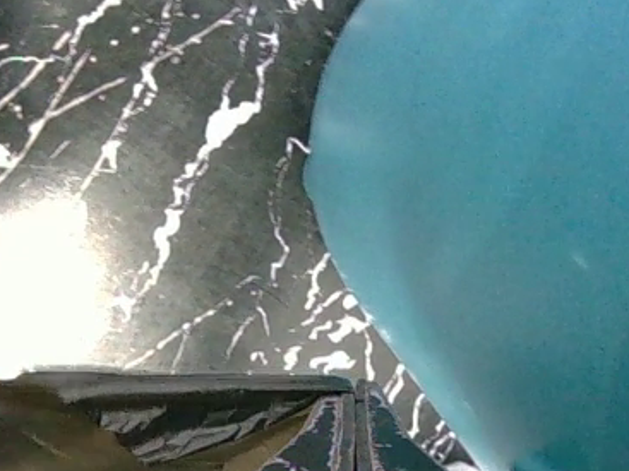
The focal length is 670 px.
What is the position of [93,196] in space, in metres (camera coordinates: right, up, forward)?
(-0.099, 0.017, 0.314)

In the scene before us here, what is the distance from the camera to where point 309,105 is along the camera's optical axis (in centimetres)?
32.8

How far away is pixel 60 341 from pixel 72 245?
48 millimetres

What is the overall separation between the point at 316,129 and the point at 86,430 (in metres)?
0.20

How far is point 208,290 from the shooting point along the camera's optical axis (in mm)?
336

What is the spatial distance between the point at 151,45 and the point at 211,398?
21.4 cm

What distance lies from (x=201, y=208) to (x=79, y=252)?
59 millimetres

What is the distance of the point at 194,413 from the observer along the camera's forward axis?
131 millimetres

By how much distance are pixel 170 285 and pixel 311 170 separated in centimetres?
8.8

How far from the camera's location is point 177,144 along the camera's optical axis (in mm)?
317

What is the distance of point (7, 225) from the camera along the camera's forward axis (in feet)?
1.01

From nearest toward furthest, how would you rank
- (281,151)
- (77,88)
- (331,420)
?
(331,420)
(77,88)
(281,151)

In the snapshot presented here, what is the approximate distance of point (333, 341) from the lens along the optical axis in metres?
0.36

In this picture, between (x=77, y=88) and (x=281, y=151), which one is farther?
(x=281, y=151)

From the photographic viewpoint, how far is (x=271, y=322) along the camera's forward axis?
1.144 feet

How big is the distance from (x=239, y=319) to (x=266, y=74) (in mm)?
120

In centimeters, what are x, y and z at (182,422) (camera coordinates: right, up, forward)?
(-2.6, -3.7, 13.1)

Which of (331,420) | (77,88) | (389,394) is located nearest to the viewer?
(331,420)

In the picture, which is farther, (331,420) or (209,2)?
(209,2)

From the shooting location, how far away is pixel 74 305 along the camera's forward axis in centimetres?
32.2

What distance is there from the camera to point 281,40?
31.8 centimetres

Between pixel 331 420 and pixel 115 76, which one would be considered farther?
pixel 115 76

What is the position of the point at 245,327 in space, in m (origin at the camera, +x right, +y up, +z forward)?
(-0.035, -0.048, 0.346)
